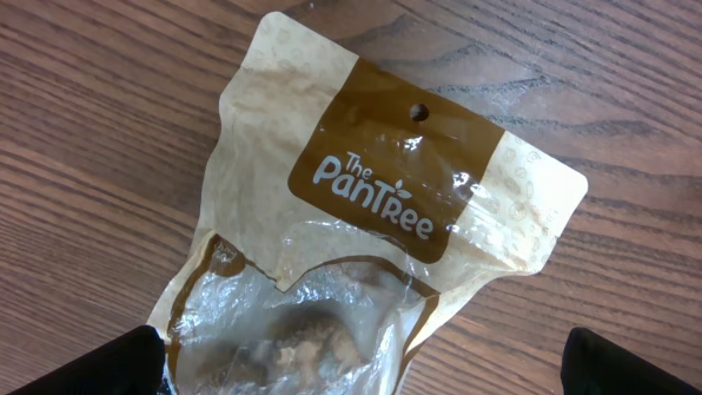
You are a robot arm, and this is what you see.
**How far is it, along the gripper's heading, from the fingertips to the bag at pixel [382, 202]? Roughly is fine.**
7 cm

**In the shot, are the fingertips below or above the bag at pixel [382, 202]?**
Below

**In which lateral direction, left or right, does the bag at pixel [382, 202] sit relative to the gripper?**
Right

